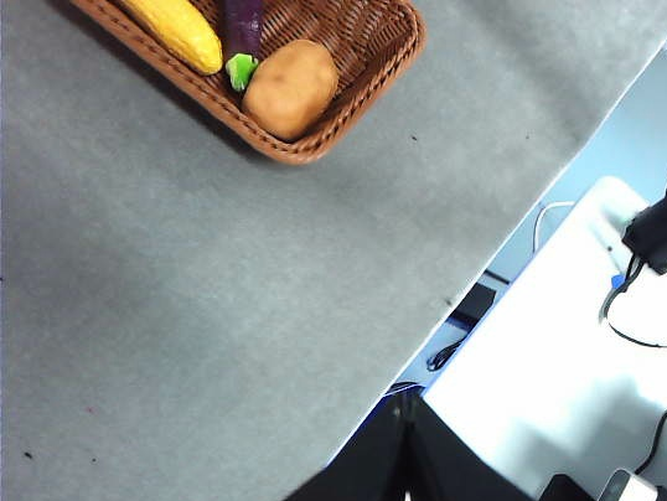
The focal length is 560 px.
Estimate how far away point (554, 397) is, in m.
0.502
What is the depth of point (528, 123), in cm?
58.4
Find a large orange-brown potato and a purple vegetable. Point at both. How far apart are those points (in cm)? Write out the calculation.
Large orange-brown potato: pixel (293, 86), depth ≈ 44.6 cm
Purple vegetable: pixel (238, 67), depth ≈ 45.2 cm
Offset across the image ≈ 4.8 cm
Depth offset = 45.2 - 44.6 = 0.6 cm
Total distance = √(offset across the image² + depth offset²) = √(4.8² + 0.6²) = 4.8 cm
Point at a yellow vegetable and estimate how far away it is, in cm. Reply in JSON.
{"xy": [180, 27], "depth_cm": 43.0}
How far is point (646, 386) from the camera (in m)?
0.536
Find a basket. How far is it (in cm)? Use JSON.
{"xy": [373, 37], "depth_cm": 50.4}
